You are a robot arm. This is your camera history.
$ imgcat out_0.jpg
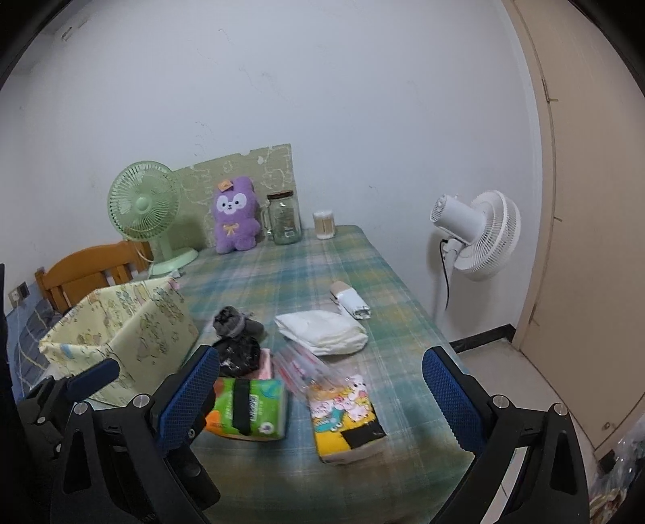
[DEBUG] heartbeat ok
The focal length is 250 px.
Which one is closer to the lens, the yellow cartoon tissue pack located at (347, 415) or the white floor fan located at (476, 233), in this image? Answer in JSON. {"estimate": "yellow cartoon tissue pack"}
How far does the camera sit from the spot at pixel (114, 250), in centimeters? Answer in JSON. {"estimate_cm": 69.0}
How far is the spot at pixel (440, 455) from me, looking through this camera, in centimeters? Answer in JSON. {"estimate_cm": 13.8}
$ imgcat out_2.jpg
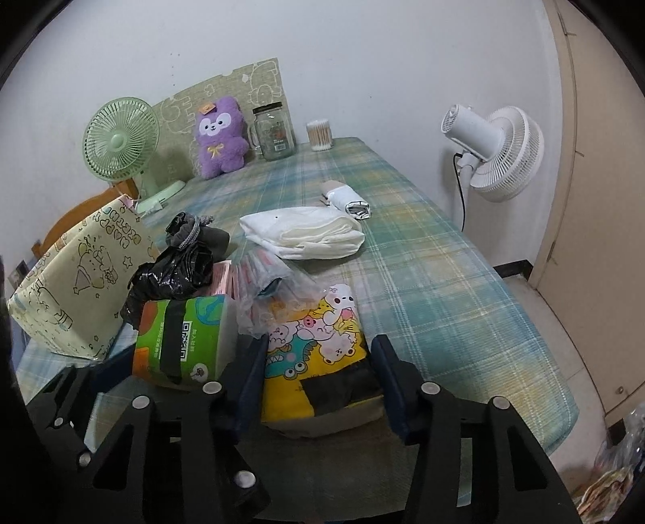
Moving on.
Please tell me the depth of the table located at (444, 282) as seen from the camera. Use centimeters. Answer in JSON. {"estimate_cm": 15.4}
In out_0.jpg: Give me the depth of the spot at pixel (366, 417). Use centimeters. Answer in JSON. {"estimate_cm": 16.5}
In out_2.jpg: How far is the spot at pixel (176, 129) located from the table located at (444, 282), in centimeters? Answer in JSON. {"estimate_cm": 77.0}
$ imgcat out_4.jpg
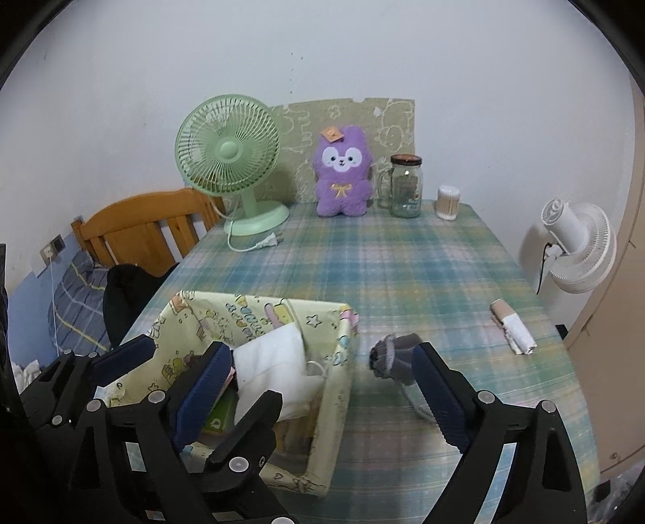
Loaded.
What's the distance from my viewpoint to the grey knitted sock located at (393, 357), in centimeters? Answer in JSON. {"estimate_cm": 23.1}
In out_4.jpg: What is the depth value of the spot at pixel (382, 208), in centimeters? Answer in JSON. {"estimate_cm": 59.1}
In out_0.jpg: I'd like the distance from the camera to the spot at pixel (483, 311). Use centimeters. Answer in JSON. {"estimate_cm": 99.2}
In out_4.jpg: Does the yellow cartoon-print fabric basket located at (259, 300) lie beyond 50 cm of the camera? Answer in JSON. {"estimate": false}
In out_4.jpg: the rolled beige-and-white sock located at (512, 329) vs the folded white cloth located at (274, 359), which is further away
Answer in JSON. {"estimate": "rolled beige-and-white sock"}
